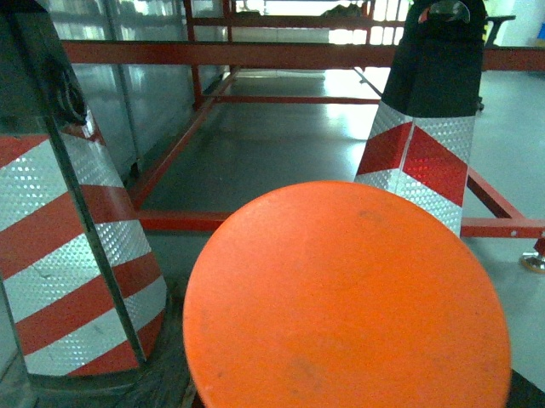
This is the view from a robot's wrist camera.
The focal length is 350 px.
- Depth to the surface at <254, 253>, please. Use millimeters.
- 64 millimeters
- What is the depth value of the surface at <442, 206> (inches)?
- 20.4 inches
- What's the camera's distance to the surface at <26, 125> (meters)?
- 0.405 meters
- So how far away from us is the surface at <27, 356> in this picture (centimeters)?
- 55.3 centimeters
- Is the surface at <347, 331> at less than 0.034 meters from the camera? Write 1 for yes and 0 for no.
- 0
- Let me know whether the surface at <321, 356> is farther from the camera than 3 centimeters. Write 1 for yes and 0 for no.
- 1
